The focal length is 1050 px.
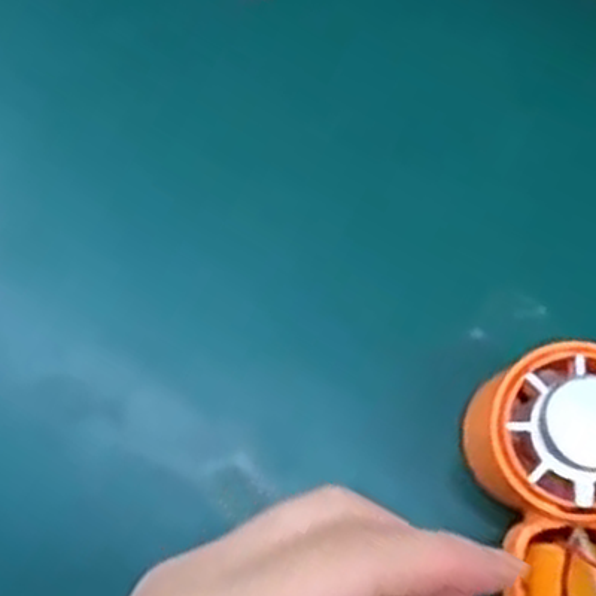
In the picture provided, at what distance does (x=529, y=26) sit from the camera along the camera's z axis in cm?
34.9

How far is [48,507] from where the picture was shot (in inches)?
12.25

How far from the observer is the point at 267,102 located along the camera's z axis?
34.5 cm

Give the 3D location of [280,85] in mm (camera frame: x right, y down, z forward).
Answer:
(-6, -70, 347)

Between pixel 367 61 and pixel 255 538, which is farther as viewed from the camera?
pixel 367 61

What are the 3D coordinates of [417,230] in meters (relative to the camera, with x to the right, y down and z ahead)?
(0.038, -0.022, 0.336)

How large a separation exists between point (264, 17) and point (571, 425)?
0.171 m

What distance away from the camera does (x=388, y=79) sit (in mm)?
347

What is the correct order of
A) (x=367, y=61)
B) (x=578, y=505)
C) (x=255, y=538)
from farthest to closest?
(x=367, y=61) > (x=578, y=505) > (x=255, y=538)

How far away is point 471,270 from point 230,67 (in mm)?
104

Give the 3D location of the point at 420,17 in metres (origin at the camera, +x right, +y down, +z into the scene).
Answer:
(0.041, -0.094, 0.349)

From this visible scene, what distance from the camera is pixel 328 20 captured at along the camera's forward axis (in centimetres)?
34.9

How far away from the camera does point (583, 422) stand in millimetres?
263

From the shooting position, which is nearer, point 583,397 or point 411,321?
point 583,397

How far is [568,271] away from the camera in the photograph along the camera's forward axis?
0.331 m

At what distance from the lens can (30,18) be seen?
367 mm

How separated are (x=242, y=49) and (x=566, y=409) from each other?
162mm

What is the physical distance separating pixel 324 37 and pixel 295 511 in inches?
6.74

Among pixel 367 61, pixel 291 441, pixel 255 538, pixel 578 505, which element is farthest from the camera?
pixel 367 61

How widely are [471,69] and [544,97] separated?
0.025m

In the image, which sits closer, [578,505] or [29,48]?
[578,505]

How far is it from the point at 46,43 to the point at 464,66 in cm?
14.4

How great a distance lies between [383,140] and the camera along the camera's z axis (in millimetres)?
344
